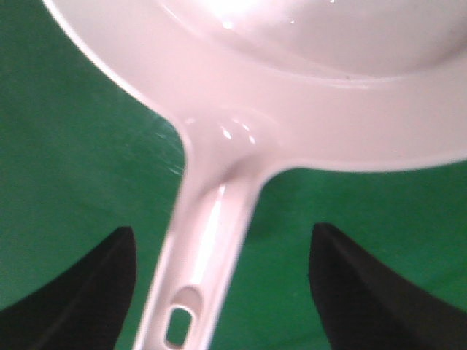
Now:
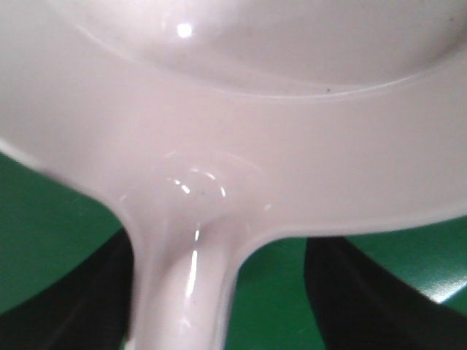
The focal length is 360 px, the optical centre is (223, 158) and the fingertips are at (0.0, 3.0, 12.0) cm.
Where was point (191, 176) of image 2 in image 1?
[232, 124]
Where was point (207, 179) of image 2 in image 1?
[243, 129]
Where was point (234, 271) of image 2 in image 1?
[254, 191]
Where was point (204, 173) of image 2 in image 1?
[242, 124]
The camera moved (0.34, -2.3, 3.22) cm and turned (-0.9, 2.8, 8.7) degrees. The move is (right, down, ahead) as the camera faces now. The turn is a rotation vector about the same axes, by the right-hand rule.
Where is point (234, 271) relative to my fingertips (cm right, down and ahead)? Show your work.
Match in image 1: (254, 191)
Lens distortion: small
Without the rotation = (254, 191) rotated by (0.9, -2.8, -8.7) degrees = (241, 182)
Parallax in y = 182 − 271 = -89 px
Pixels from centre = 182 − 158 = 24 px
Depth = (focal length × move down − pixels from centre × move ahead) ÷ parallax = (360 × (-2.3) − 24 × 3.22) ÷ (-89) = (-828 − 77.28) ÷ (-89) = -905.28 ÷ (-89) = 10.2 cm
Right of the camera = (x − centre x) × depth ÷ focal length = (234 − 223) × 10.2 ÷ 360 = 0.3 cm
Down from the camera = (y − centre y) × depth ÷ focal length = (271 − 158) × 10.2 ÷ 360 = 3.2 cm
From the fingertips = (right, down, depth) − fingertips = (0.3, 3.2, 10.2) − (0.0, 3.0, 12.0) = (0.3, 0.2, -1.8) cm
If I closed now, would that point be between the fingertips? yes
